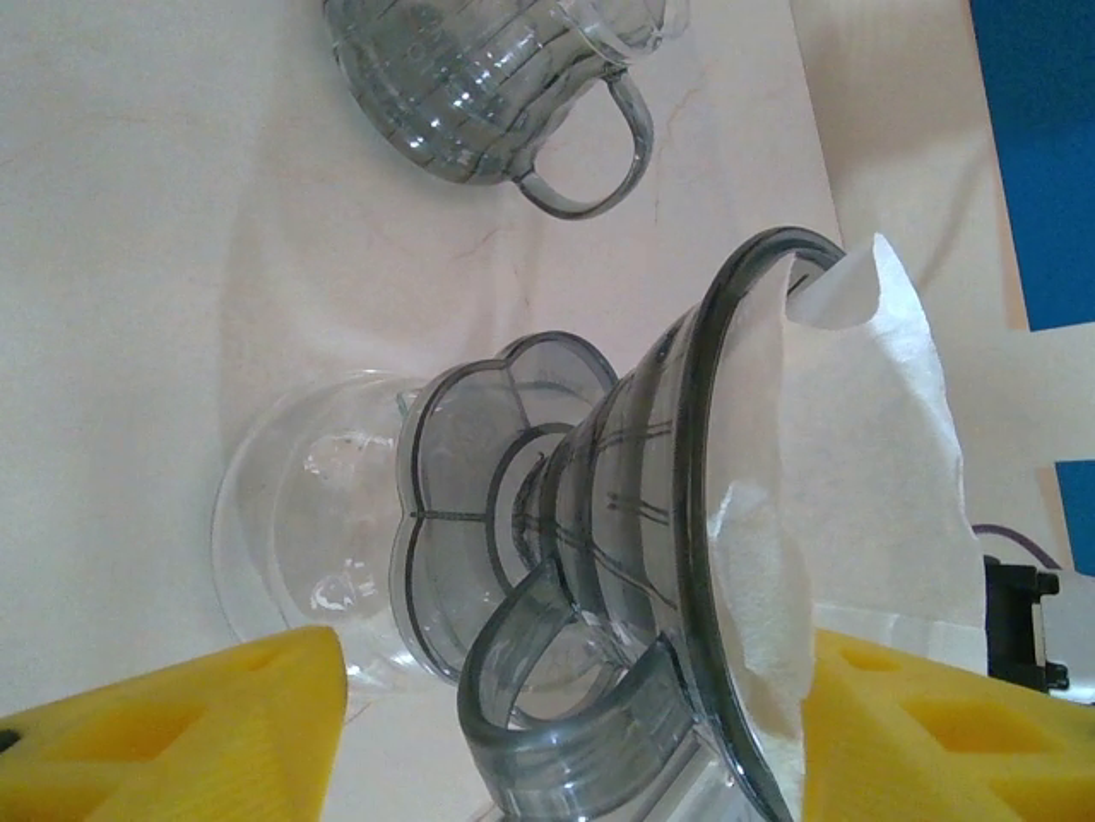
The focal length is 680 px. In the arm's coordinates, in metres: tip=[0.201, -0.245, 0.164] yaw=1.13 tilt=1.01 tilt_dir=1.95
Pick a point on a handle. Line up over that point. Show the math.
Handle: pixel (560, 206)
Going straight down, the gripper lands at: (559, 660)
Offset right in the picture ~ 0.124 m
Offset up in the picture ~ 0.162 m
Picture right, in the arm's axes = (cos(yaw), sin(yaw)) = (cos(1.13), sin(1.13)) = (0.427, 0.904)
Picture up, in the arm's axes = (-sin(yaw), cos(yaw)) = (-0.904, 0.427)
Move = offset right * picture right + offset up * picture up = 0.124 * (0.427, 0.904) + 0.162 * (-0.904, 0.427) = (-0.094, 0.181) m
Goal = tip + move = (0.201, -0.245) + (-0.094, 0.181) = (0.107, -0.064) m
Length of the move = sqrt((-0.094)**2 + 0.181**2) = 0.204 m
Lined up before moving (within 0.02 m)? 0.204 >= 0.02, so no
